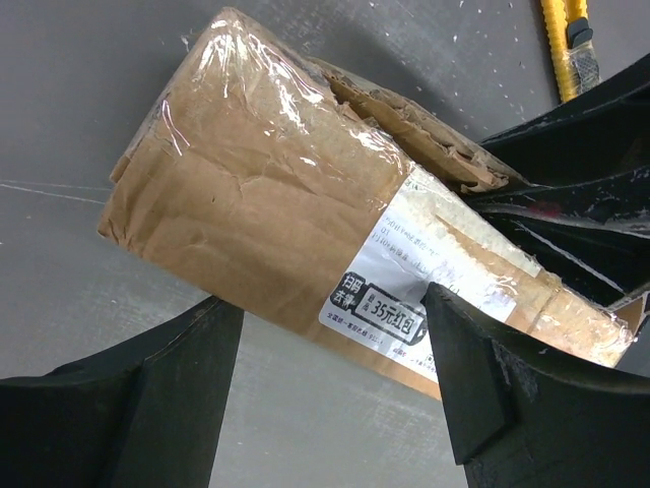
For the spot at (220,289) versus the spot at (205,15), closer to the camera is the spot at (220,289).
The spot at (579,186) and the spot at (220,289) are 11.9 cm apart.
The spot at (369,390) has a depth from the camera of 24.4 cm.
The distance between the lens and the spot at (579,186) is 12.8 cm.
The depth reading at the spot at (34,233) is 16.4 cm.
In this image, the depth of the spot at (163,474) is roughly 8.4 cm.
